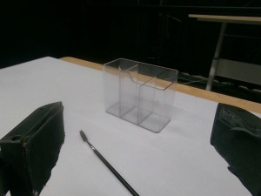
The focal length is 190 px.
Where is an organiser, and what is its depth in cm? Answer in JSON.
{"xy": [139, 94], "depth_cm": 32.1}
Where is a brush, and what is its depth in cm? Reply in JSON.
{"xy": [110, 168], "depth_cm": 26.5}
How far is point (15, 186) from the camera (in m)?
0.068
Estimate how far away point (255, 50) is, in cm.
166.2
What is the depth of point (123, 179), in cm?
24.9
